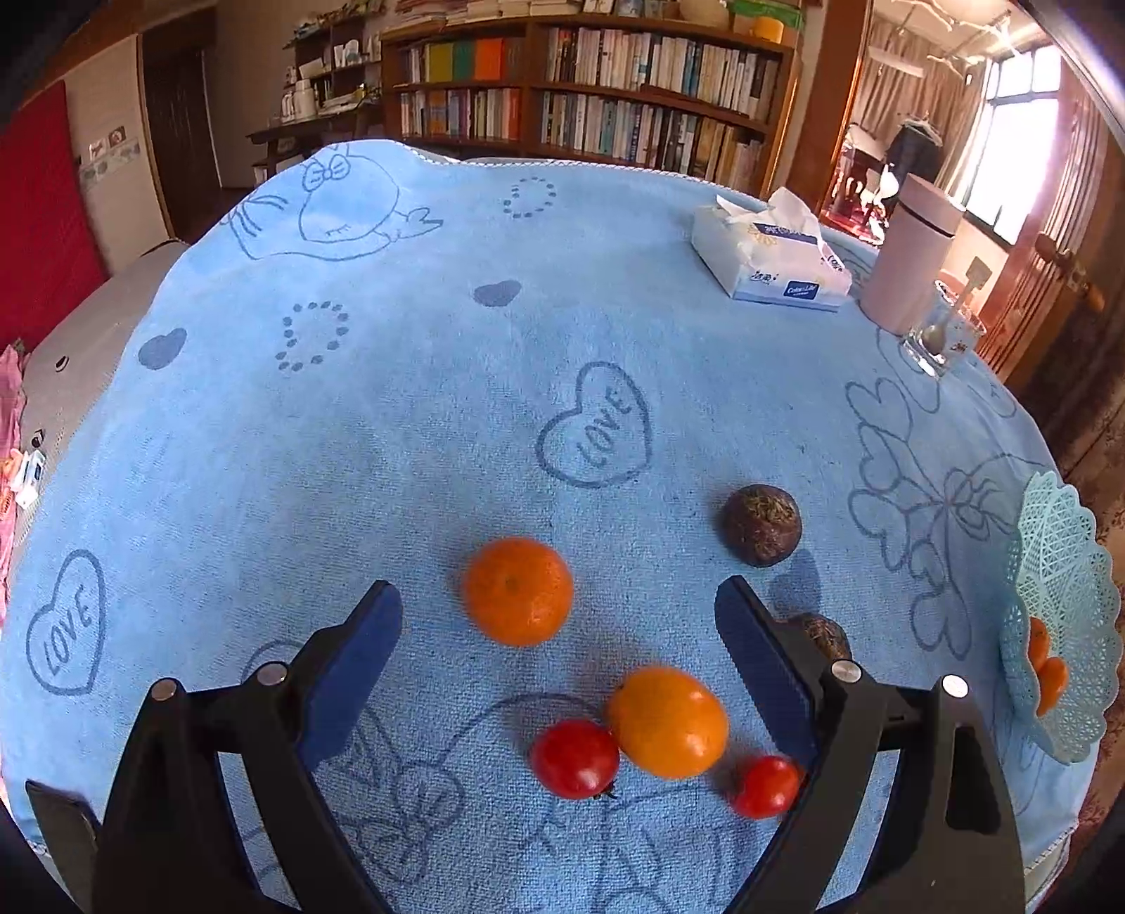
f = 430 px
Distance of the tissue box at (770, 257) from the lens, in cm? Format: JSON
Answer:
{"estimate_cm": 27.7}
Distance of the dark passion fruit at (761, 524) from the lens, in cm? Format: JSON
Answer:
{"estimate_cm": 16.9}
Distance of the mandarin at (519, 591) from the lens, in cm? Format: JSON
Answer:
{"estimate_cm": 13.8}
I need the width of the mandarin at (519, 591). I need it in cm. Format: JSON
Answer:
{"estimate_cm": 3.9}
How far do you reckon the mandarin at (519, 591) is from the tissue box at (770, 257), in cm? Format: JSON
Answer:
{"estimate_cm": 30.1}
